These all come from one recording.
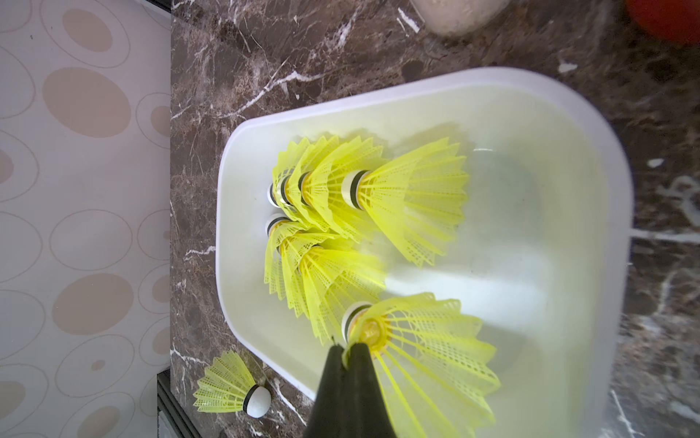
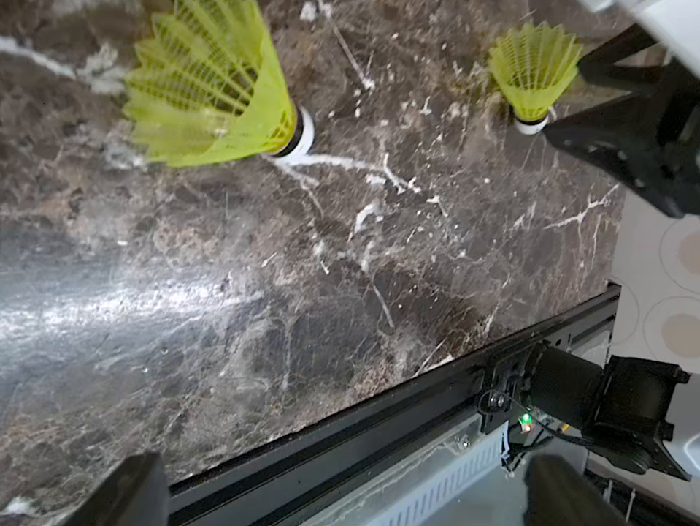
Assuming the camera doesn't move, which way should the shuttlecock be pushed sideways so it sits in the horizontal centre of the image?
left
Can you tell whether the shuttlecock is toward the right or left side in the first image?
left
